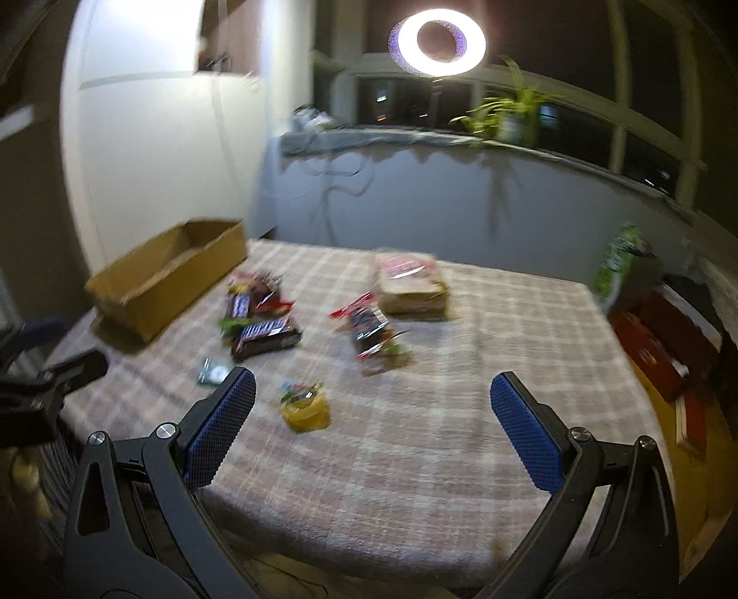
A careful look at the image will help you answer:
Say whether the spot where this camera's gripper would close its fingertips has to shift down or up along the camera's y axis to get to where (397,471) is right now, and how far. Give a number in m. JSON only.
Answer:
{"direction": "down", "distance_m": 0.092}

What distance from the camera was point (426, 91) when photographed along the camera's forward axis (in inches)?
47.49

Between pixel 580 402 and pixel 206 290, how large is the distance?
48.8 centimetres

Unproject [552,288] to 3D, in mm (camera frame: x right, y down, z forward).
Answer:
(289, -6, 386)

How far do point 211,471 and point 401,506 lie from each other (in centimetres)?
14.2

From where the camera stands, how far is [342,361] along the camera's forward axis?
271mm

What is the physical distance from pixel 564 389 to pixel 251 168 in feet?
2.906

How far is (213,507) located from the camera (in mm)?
134

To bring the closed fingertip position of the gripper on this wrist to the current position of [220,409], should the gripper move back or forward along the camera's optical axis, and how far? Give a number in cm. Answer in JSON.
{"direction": "back", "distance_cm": 5.3}

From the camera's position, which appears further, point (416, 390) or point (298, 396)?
point (416, 390)

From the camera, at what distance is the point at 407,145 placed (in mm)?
715

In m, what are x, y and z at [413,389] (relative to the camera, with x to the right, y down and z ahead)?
(0.039, 0.086, 0.241)

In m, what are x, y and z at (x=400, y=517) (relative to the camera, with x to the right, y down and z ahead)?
(0.020, 0.148, 0.143)

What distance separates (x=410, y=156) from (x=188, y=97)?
605mm

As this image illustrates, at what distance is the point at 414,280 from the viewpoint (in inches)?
13.14

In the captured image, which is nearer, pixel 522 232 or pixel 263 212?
pixel 522 232

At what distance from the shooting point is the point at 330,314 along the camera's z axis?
13.17 inches

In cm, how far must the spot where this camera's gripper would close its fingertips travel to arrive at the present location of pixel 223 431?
7.3

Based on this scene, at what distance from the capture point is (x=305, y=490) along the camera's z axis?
159 mm

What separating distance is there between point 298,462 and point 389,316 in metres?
0.196

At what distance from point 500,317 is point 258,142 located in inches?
31.98

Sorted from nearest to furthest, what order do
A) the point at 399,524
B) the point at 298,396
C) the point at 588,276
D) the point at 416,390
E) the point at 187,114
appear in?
the point at 399,524 → the point at 298,396 → the point at 416,390 → the point at 187,114 → the point at 588,276

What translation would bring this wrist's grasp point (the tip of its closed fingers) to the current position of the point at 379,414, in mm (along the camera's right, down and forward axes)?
(7, 64, 89)

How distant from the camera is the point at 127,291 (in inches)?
13.71

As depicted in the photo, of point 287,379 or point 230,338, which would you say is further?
point 230,338

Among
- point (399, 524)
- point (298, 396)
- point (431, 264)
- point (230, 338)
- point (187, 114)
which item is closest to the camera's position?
point (399, 524)

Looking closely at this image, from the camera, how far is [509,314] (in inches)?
13.11
